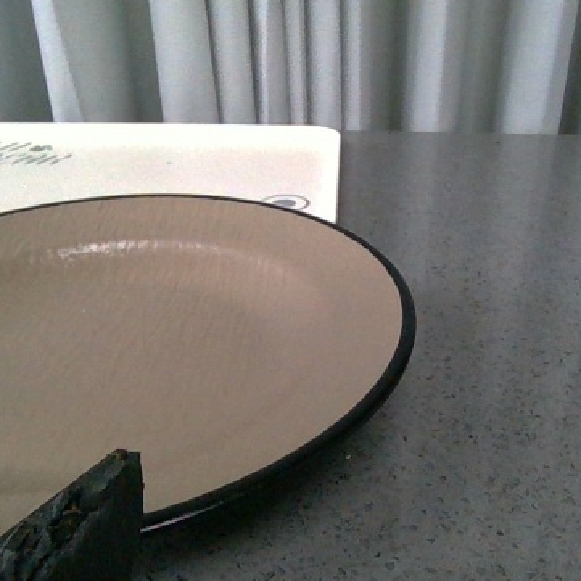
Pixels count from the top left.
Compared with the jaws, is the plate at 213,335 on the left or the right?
left
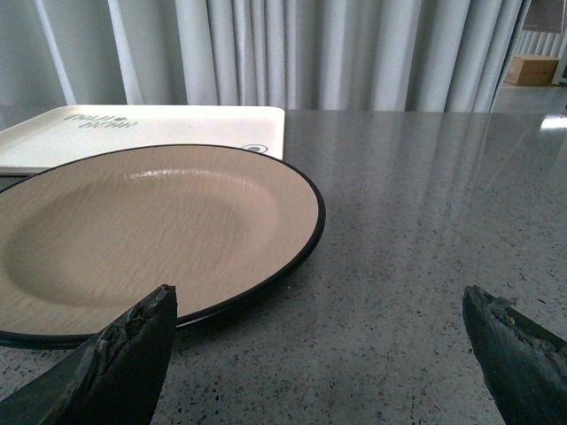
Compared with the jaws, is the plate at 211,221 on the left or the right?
left
